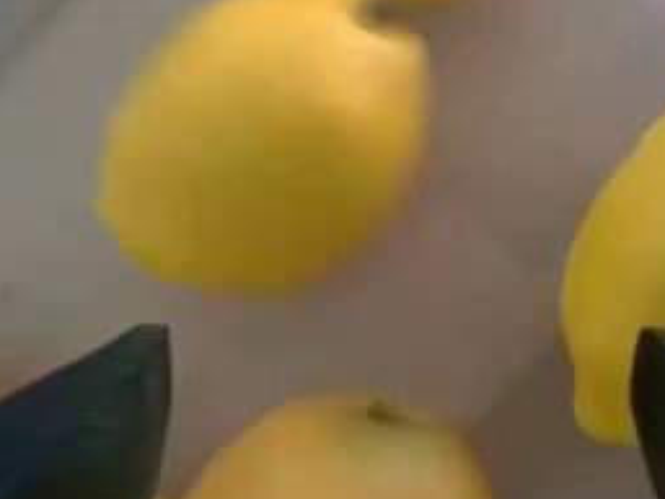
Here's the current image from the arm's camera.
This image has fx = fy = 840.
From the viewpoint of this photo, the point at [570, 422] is 16.8 centimetres away.
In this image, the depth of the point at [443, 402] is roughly 17.4 centimetres.
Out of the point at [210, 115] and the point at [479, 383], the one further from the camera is the point at [479, 383].
